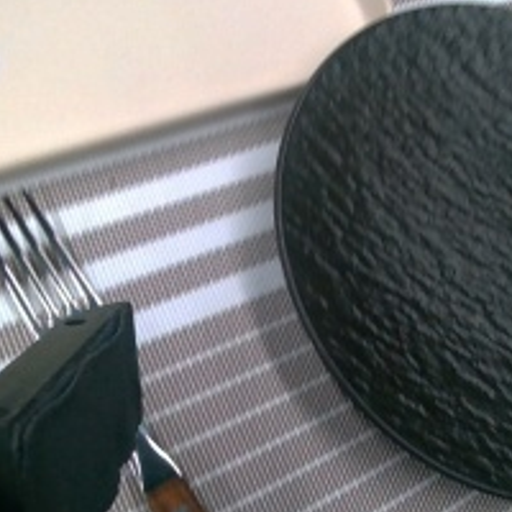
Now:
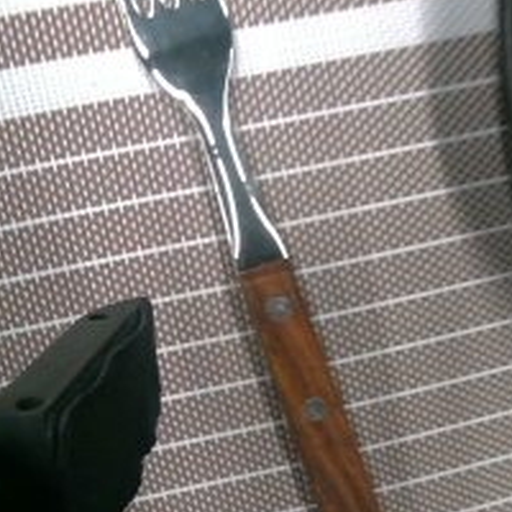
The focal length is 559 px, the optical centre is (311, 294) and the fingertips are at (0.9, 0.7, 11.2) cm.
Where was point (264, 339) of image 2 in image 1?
out of view
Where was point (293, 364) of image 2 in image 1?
out of view
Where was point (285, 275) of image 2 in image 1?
[182, 488]
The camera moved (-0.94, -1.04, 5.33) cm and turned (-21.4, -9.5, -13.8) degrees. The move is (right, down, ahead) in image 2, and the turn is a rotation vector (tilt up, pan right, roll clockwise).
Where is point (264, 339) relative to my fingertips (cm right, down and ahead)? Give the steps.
Same point in image 1: out of view, so can't triangulate
Depth by eye ≈ 14.0 cm
Right of the camera = (x - centre x) · depth / focal length = (264 - 311) · 14.0 / 559 = -1.2 cm
Down from the camera = (y - centre y) · depth / focal length = (339 - 294) · 14.0 / 559 = 1.1 cm
Offset = (right, down, depth) - fingertips = (-1.2, 1.1, 14.0) - (0.9, 0.7, 11.2) = (-2.1, 0.4, 2.8) cm
Between the fingers? no
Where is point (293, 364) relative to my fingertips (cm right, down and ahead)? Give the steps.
Same point in image 1: out of view, so can't triangulate
Depth by eye ≈ 14.1 cm
Right of the camera = (x - centre x) · depth / focal length = (293 - 311) · 14.1 / 559 = -0.5 cm
Down from the camera = (y - centre y) · depth / focal length = (364 - 294) · 14.1 / 559 = 1.8 cm
Offset = (right, down, depth) - fingertips = (-0.5, 1.8, 14.1) - (0.9, 0.7, 11.2) = (-1.4, 1.1, 2.9) cm
Between the fingers? no
